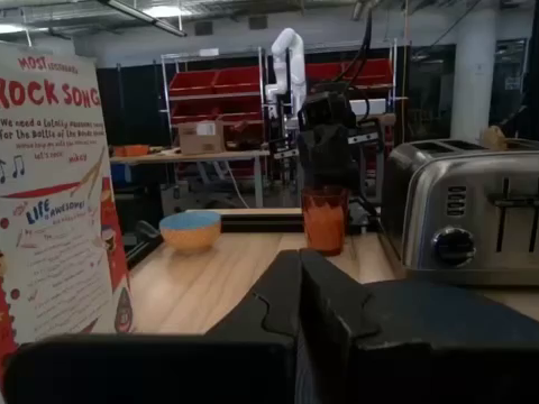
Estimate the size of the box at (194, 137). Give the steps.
Actual size ≈ 36.9 cm
Edges: (180, 139), (222, 136)
Apparent size = √((222 − 180)² + (139 − 136)²) = 42 px
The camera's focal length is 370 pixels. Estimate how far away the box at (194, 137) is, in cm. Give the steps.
Distance from the camera = focal length × actual size ÷ apparent size = 370 × 36.9 ÷ 42 = 325.1 cm
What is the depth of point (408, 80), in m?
5.121
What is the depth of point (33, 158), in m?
0.297
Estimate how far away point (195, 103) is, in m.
5.017
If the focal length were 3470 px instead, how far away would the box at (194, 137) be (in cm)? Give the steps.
Distance from the camera = focal length × actual size ÷ apparent size = 3470 × 36.9 ÷ 42 = 3048.6 cm
